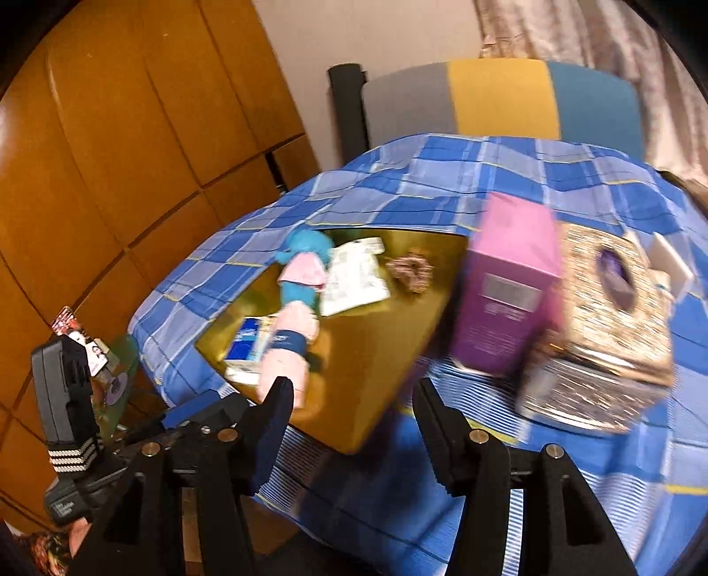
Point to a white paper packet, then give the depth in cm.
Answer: [354, 275], 33.8 centimetres
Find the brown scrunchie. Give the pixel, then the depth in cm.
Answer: [412, 270], 32.8 centimetres
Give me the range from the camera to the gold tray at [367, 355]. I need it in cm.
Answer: 28.9
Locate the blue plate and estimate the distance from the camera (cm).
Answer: not in this picture
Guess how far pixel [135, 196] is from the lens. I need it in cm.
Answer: 65.7
